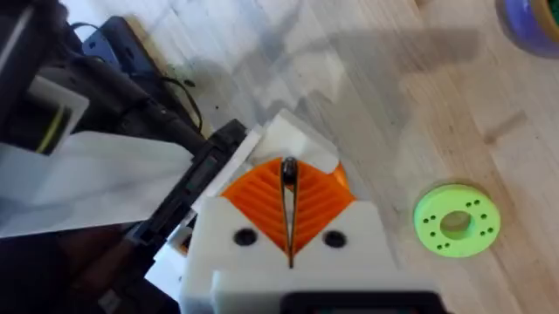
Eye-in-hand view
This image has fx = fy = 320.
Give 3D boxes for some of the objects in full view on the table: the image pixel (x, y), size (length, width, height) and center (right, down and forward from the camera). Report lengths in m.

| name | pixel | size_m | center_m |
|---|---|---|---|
| lime green ring | [484, 228] | [0.090, 0.087, 0.021] | [0.203, 0.073, 0.371] |

